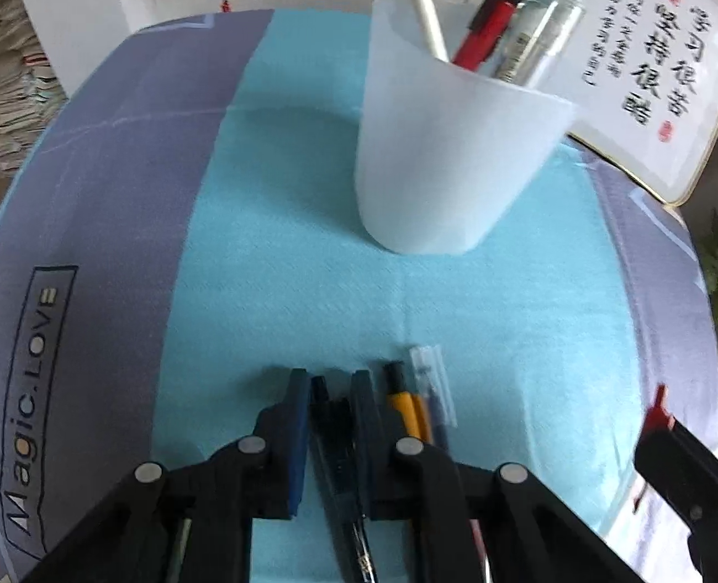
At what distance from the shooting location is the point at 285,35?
0.23 m

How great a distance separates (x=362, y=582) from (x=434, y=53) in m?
0.20

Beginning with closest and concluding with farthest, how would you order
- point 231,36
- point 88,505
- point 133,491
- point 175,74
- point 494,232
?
point 133,491
point 88,505
point 494,232
point 175,74
point 231,36

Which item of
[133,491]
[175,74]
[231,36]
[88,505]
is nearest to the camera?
[133,491]

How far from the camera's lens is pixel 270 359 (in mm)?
129

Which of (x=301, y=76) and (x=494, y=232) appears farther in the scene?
(x=301, y=76)

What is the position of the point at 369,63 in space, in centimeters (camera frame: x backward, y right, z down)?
(-9.7, 0.5, -7.8)

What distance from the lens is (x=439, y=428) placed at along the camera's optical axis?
12.4cm

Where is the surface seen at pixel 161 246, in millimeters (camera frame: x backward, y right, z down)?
(-140, -93, -22)

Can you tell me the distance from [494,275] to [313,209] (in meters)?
0.09

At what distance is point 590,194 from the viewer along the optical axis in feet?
0.63

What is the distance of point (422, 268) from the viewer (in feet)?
0.50

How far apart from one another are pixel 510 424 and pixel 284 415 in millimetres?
98

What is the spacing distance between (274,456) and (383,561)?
0.252ft

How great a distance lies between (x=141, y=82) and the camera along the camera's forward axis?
18.8 cm

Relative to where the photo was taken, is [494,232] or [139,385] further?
[494,232]

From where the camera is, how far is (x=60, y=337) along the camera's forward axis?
0.380 ft

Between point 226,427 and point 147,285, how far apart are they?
0.07m

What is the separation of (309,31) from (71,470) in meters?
0.35

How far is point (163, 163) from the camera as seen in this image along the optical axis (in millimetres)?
159

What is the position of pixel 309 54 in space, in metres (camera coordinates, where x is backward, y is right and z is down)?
(-0.213, -0.035, -0.183)

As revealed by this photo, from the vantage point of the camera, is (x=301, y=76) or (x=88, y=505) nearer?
(x=88, y=505)

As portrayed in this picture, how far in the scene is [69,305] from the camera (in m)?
0.12
